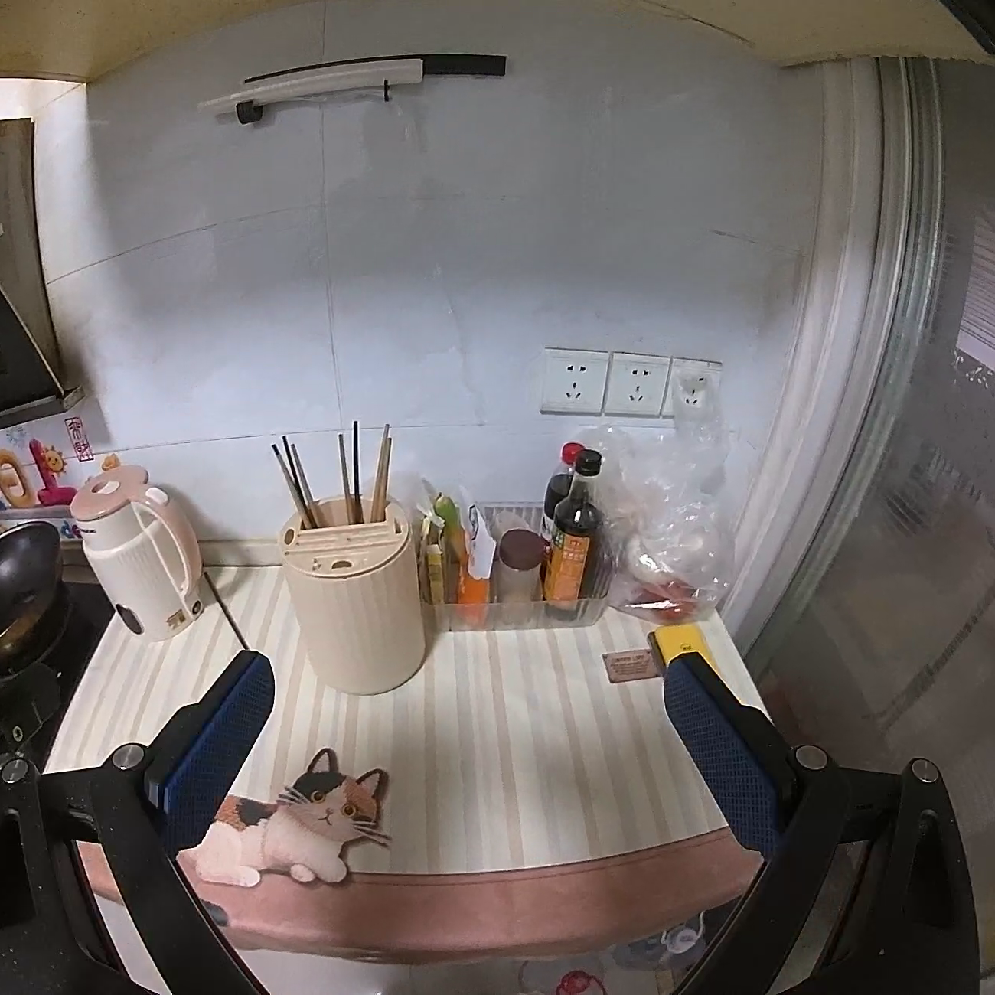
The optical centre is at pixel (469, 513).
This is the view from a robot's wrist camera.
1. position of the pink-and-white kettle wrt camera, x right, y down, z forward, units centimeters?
(-41.9, 3.5, 49.4)
